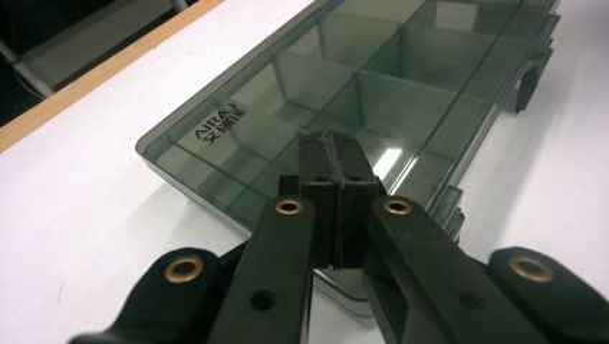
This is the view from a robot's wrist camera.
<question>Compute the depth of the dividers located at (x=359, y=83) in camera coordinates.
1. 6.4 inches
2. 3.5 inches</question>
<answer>1</answer>
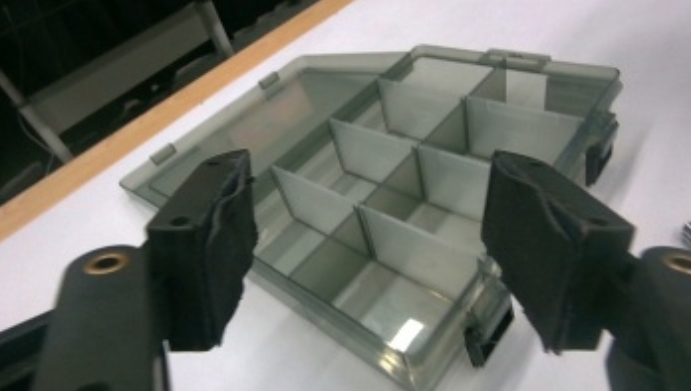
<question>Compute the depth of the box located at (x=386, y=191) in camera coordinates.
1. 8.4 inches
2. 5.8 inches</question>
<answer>1</answer>
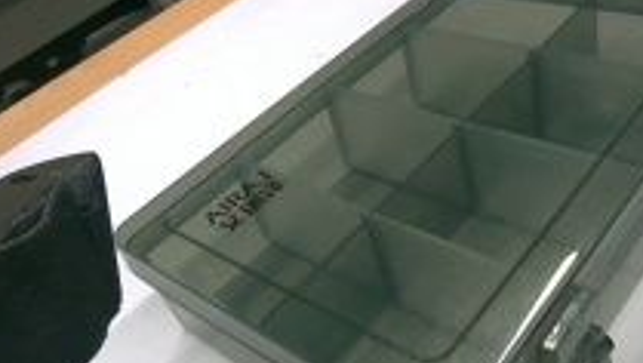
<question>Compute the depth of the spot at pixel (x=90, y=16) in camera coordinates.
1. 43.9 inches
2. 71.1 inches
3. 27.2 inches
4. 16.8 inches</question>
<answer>2</answer>
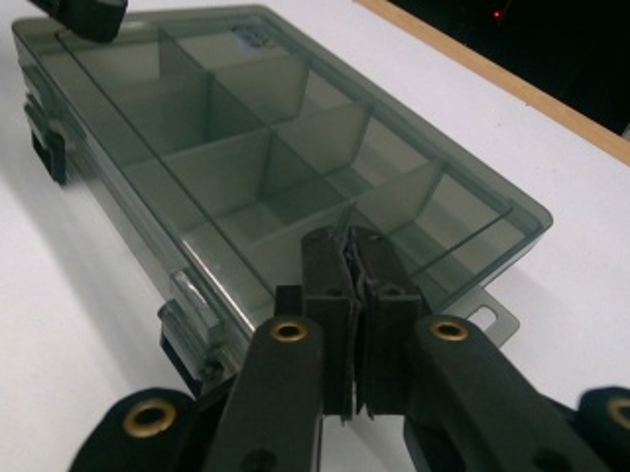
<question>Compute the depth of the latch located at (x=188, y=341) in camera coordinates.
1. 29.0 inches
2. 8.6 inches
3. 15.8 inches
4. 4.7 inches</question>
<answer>4</answer>
